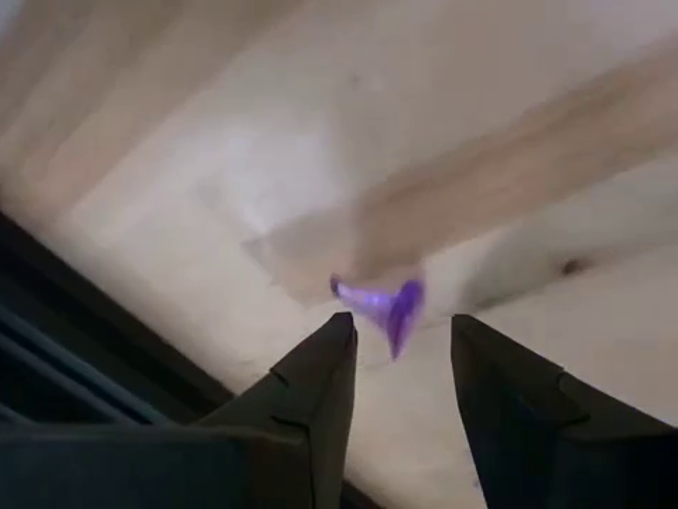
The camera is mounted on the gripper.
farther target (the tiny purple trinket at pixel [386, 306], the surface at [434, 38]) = tiny purple trinket at pixel [386, 306]
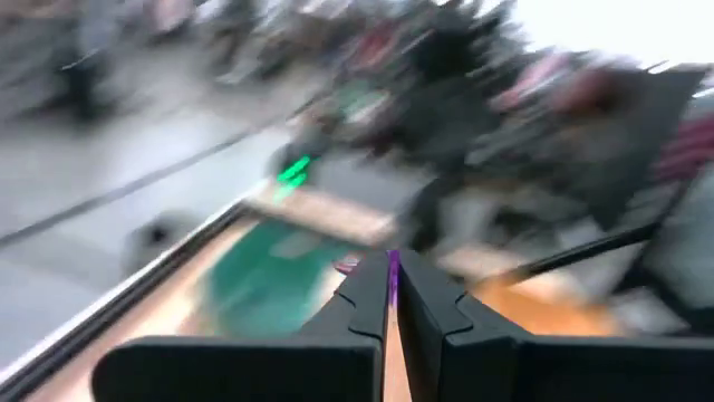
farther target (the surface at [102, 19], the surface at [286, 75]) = surface at [286, 75]
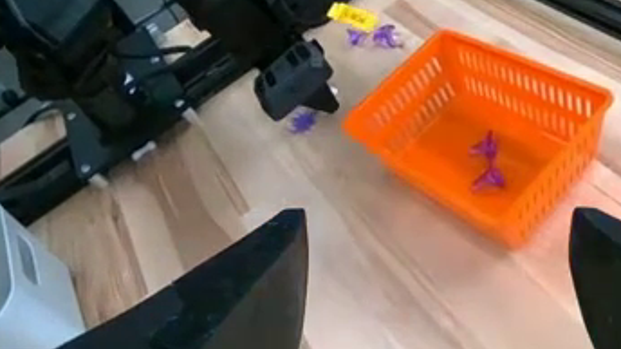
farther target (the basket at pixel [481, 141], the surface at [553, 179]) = basket at pixel [481, 141]
